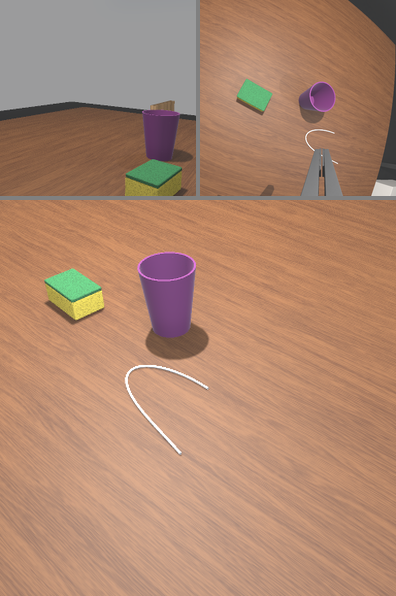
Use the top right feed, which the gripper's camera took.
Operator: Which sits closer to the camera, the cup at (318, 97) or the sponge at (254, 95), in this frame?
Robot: the sponge
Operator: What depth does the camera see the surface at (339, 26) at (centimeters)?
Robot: 62.1 centimeters
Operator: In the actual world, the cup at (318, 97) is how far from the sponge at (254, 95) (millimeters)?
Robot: 213 millimeters
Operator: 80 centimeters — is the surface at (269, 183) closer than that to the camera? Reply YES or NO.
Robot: YES
